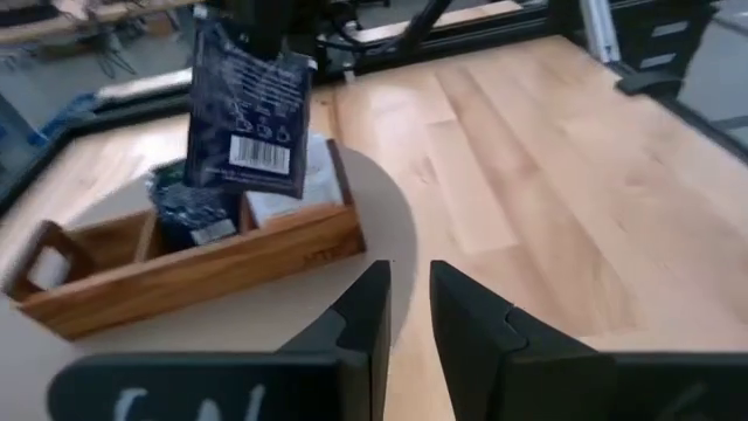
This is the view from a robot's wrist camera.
Operator: For someone standing behind the camera and looking the same way, is the dark sachet at <192, 211> to their right or left?
(a) left
(b) right
Robot: (a) left
Operator: If the camera swivels sideways, in which direction, right or left, does the tray at <175, 263> get centred before it is lost?
(a) right
(b) left
Robot: (b) left
Operator: With col = 1 - int(2 * x / width), which index would the tray at <175, 263> get, column 0 or column 1?
(a) column 1
(b) column 0
Robot: (a) column 1
